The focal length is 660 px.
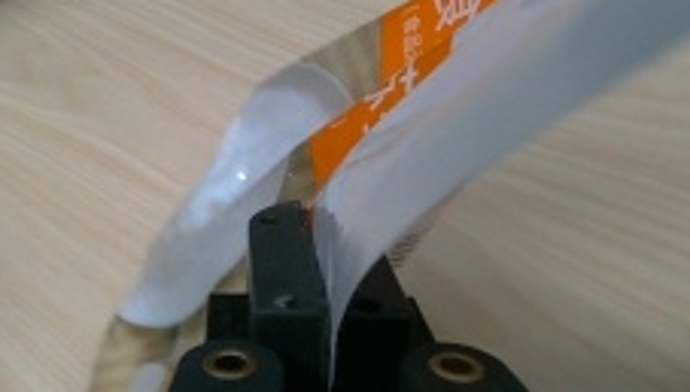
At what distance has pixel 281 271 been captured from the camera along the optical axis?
8.4 centimetres

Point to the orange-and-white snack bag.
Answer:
(445, 83)

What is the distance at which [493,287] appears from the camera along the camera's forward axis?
216mm

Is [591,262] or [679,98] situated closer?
[591,262]

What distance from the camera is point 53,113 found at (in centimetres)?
28.3

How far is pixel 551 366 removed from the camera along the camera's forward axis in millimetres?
199

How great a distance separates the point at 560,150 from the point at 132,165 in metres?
0.161

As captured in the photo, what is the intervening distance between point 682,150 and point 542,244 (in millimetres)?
62

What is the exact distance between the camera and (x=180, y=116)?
0.899ft

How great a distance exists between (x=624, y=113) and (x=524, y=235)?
0.218 ft

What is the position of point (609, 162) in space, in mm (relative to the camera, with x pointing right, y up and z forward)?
(89, 11, 244)

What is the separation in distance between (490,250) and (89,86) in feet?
0.622

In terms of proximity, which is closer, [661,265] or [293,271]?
[293,271]

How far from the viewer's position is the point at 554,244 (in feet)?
0.736

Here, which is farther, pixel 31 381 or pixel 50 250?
pixel 50 250

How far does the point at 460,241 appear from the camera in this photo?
227 millimetres

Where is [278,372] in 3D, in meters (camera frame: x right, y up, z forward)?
(-0.007, -0.018, 0.068)

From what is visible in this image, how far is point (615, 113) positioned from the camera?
25.7 cm
